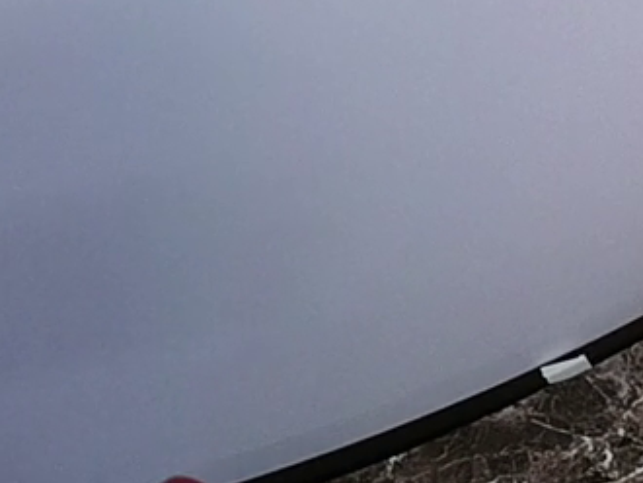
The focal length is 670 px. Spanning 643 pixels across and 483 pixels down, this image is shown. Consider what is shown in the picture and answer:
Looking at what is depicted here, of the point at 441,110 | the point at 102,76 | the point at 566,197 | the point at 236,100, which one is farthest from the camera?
the point at 566,197

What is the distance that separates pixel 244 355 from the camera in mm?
469

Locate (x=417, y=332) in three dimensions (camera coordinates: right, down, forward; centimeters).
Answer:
(8.1, 7.6, 55.4)

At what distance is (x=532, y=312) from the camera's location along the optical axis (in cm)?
62.9

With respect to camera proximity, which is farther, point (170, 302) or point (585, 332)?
point (585, 332)

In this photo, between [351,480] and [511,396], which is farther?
[511,396]

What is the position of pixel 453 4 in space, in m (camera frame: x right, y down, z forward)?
(0.078, -0.136, 0.366)

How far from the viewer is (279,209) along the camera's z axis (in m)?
0.401

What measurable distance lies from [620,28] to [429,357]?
32.0 cm

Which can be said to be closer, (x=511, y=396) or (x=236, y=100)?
(x=236, y=100)

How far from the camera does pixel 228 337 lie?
0.452m

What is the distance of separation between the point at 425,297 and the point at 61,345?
281 millimetres

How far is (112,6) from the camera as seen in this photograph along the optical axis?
0.280m

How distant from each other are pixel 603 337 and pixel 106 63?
2.165 ft

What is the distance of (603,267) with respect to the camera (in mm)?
648

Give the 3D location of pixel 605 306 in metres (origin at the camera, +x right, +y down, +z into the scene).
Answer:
(0.320, 0.075, 0.708)

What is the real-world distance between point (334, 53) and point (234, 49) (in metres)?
0.058

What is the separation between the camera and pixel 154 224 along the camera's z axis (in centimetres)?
36.7

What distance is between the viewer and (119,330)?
0.402 metres

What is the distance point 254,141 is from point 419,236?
6.52 inches

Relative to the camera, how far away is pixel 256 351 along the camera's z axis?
1.555 ft

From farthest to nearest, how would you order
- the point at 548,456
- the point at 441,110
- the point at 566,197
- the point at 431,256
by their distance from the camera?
1. the point at 548,456
2. the point at 566,197
3. the point at 431,256
4. the point at 441,110

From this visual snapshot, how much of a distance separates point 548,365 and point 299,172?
1.491 ft
